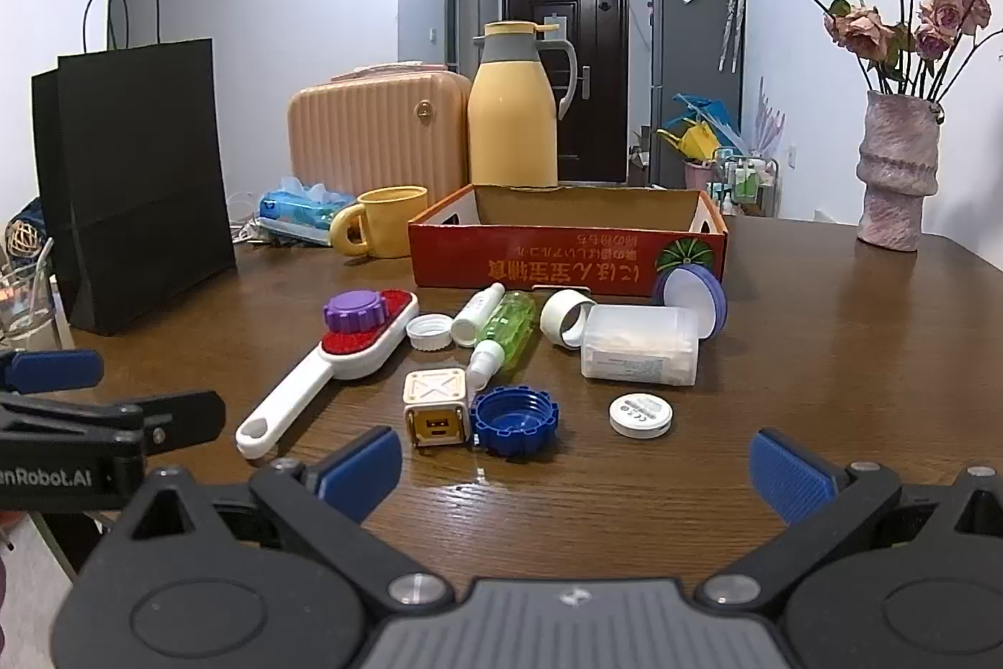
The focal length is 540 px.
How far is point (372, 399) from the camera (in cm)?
36.8
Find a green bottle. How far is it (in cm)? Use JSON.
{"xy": [508, 330], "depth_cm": 42.0}
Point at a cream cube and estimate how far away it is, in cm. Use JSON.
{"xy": [434, 407], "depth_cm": 30.9}
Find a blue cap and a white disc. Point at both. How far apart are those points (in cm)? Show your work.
Blue cap: pixel (515, 420), depth ≈ 33.5 cm
White disc: pixel (641, 417), depth ≈ 33.7 cm
Offset across the image ≈ 8.0 cm
Depth offset = 33.7 − 33.5 = 0.2 cm
Straight-line distance = √(offset across the image² + depth offset²) = √(8.0² + 0.2²) = 8.0 cm
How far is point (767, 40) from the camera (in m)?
2.33
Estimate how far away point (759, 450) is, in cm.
12.7
